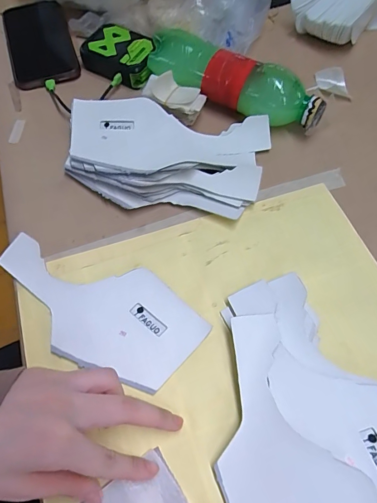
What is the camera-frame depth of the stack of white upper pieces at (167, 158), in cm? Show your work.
Edges: (70, 145), (262, 168)
True span parallel to the image plane ≈ 19.9 cm
Span in the image = √((262 - 70)² + (168 - 145)²) = 193 px
Focal length ≈ 360 px
Depth = focal length · true span / span in the image = 360 · 19.9 / 193 = 37.1 cm
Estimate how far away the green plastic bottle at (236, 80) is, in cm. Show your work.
Edges: (151, 51), (322, 115)
True span parallel to the image plane ≈ 20.7 cm
Span in the image = √((322 - 151)² + (115 - 51)²) = 183 px
Depth = focal length · true span / span in the image = 360 · 20.7 / 183 = 40.7 cm
